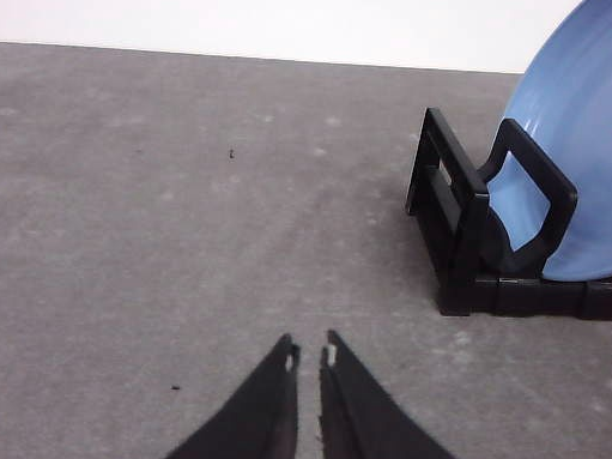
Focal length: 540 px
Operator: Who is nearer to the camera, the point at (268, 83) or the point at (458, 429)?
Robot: point at (458, 429)
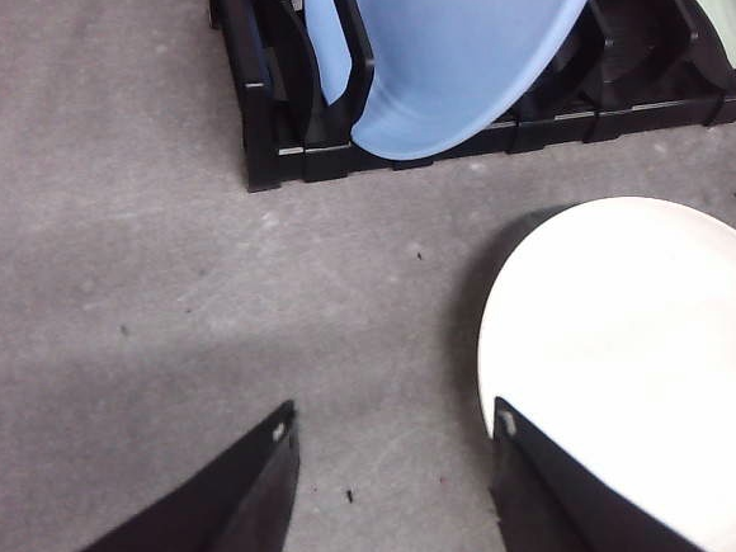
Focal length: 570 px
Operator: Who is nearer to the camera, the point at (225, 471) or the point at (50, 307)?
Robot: point at (225, 471)
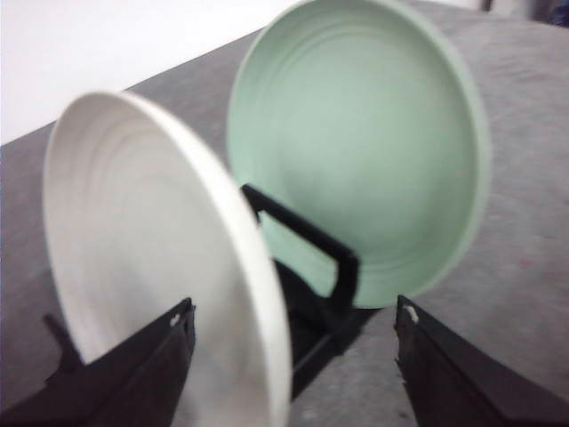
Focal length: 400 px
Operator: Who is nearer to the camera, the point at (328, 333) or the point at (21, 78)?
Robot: point at (328, 333)
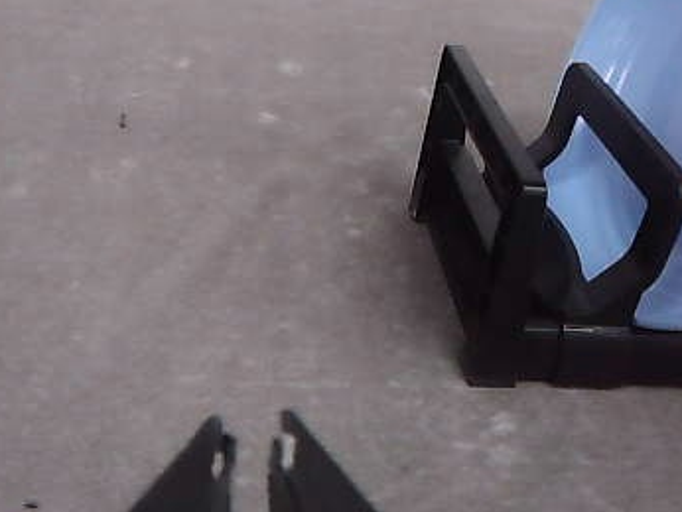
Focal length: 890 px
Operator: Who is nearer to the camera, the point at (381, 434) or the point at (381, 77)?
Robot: point at (381, 434)
